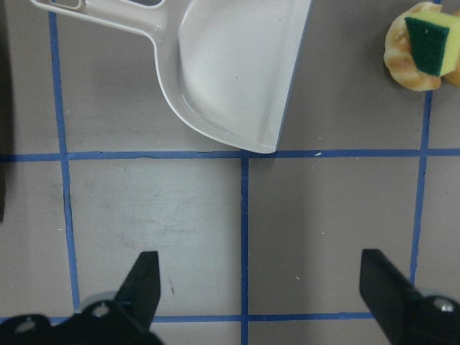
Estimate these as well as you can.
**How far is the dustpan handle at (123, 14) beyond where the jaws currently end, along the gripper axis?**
I'd say 230 millimetres.

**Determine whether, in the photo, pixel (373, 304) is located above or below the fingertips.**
Pixel (373, 304) appears below the fingertips in the photo.

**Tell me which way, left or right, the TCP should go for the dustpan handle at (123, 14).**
Left, as far as I can tell.

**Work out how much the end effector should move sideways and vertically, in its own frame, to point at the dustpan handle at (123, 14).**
The gripper should go 135 millimetres to the left and 160 millimetres up.

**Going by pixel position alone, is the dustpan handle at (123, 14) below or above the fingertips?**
The dustpan handle at (123, 14) appears above the fingertips in the shot.

